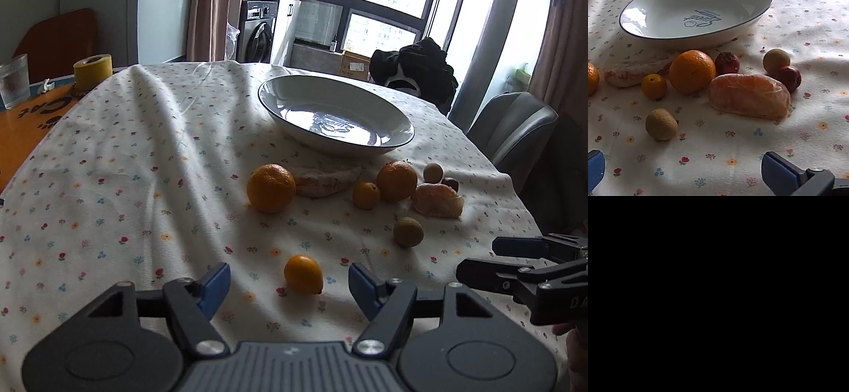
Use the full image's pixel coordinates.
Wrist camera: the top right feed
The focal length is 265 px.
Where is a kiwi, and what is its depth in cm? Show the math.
Pixel: (661, 124)
Opposite edges: (651, 111), (671, 139)
Apparent size = √((671 - 651)² + (139 - 111)²) = 34 px
True size ≈ 2.7 cm
Depth = focal length × true size / apparent size = 265 × 2.7 / 34 = 21.0 cm
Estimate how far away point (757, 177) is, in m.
0.173
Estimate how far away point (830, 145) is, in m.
0.176
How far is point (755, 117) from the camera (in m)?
0.213
